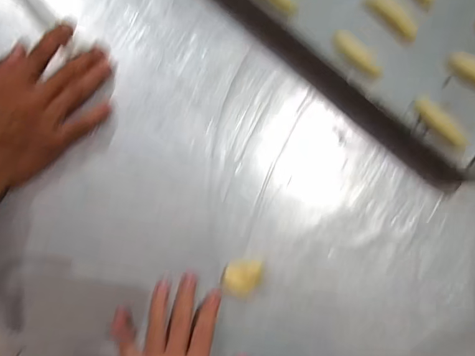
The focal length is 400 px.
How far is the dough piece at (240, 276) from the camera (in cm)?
41.2
